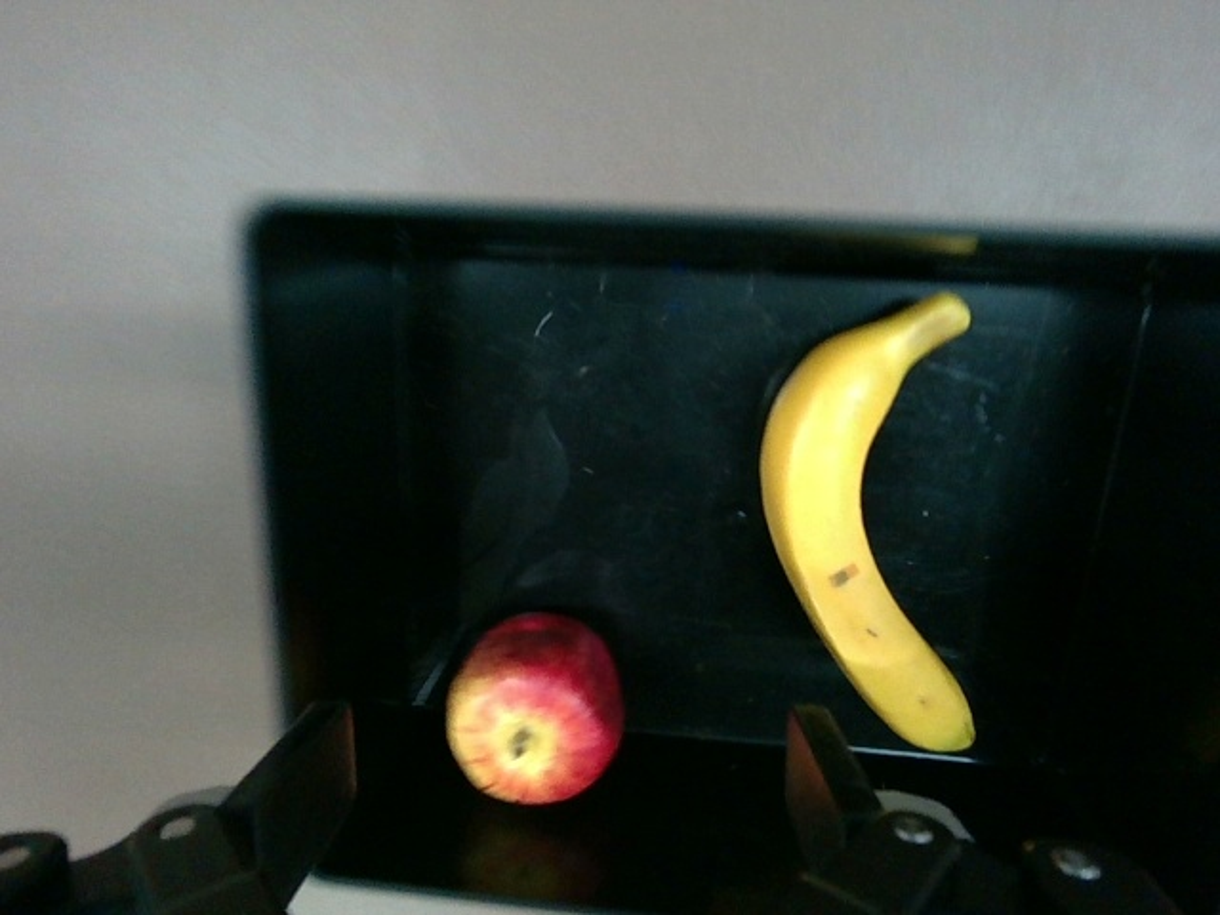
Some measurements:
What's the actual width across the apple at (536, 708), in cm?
Maybe 7.1 centimeters.
